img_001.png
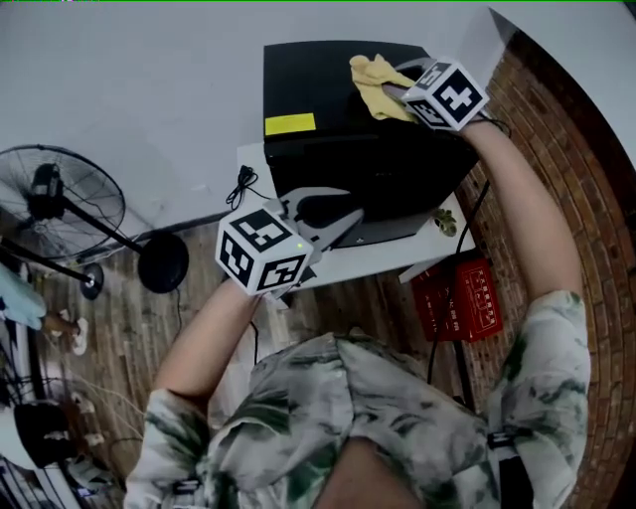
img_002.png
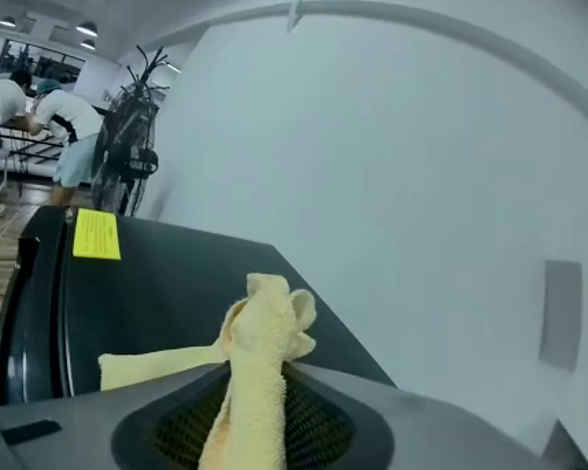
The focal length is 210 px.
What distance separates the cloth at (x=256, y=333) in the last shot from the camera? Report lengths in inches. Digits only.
3.7
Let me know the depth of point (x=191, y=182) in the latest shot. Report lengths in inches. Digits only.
37.9
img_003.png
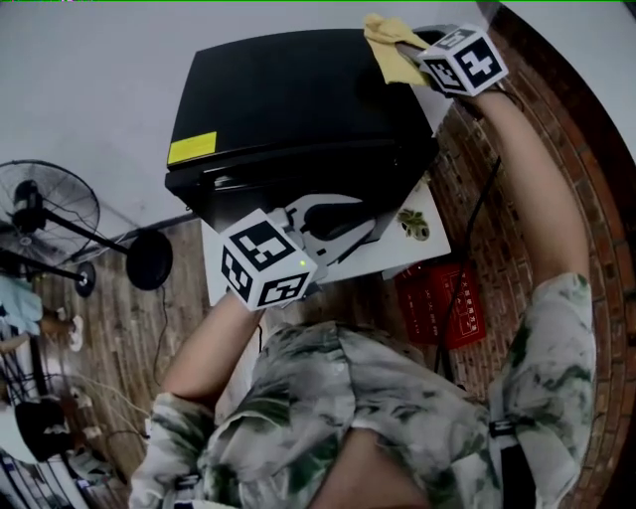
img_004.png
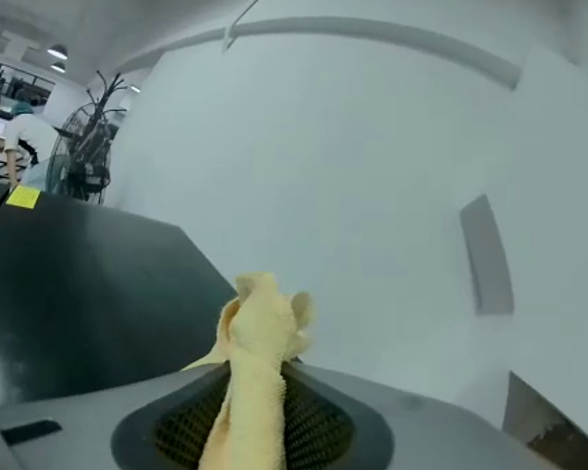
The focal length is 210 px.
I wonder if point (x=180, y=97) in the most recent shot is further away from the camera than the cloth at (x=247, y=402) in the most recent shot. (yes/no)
yes
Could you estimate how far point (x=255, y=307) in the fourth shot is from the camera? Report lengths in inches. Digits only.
4.0
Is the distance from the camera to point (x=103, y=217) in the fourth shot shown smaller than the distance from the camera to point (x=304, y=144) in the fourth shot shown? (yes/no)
yes
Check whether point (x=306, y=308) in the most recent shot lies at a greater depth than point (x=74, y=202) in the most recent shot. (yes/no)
no
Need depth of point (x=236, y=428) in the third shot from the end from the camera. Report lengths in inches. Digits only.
2.8
